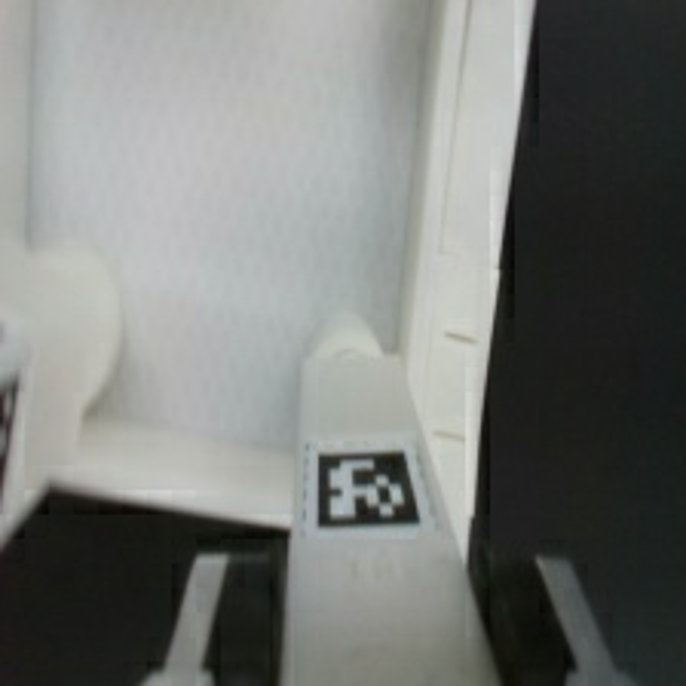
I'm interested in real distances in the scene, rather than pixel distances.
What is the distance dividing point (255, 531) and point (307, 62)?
0.104 metres

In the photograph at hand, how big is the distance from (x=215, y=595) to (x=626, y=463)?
0.190 metres

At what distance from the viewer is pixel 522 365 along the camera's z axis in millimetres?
199

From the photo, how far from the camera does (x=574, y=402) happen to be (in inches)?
7.96

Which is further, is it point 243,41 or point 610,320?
point 610,320

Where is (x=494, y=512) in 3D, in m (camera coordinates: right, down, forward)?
(0.062, 0.042, 0.205)

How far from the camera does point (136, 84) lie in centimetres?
17.7

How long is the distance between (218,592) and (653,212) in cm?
19.3

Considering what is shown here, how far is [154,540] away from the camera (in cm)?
19.7

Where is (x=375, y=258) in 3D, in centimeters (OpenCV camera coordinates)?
(1.1, -1.7, 18.9)

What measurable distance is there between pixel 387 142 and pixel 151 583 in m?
0.138

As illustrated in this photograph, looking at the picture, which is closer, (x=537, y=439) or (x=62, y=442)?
(x=62, y=442)

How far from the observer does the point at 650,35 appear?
0.620 feet

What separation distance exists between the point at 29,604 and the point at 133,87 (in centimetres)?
12.5

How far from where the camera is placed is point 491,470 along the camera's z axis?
0.666ft

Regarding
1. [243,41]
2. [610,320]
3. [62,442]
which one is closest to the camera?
[62,442]

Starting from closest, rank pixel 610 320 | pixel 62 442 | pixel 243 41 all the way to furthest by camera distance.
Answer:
pixel 62 442
pixel 243 41
pixel 610 320

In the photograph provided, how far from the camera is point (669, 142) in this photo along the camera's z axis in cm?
19.4

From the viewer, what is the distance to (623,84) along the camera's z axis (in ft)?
0.624

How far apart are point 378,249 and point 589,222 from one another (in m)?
0.085

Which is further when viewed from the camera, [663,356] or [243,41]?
[663,356]

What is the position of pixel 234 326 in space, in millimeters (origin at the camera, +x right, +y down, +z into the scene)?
(-44, -2, 188)

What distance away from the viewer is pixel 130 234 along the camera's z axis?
182 millimetres
